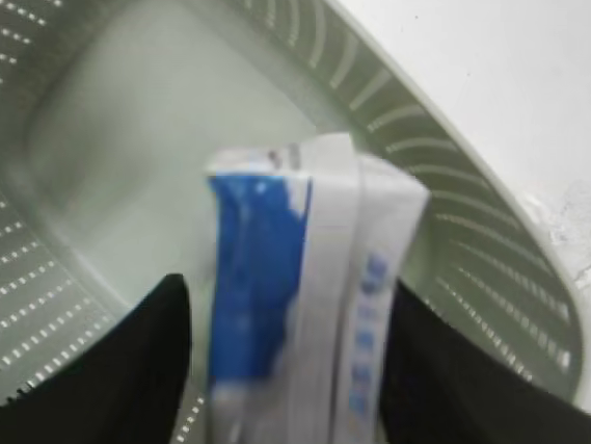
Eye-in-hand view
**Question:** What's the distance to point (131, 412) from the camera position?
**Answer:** 7.9cm

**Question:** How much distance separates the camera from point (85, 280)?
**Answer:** 22.3cm

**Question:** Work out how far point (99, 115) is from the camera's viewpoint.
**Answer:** 21.4cm

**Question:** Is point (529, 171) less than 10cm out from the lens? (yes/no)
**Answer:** No

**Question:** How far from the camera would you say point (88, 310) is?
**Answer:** 21.6cm

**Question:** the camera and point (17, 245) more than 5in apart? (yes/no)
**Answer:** Yes

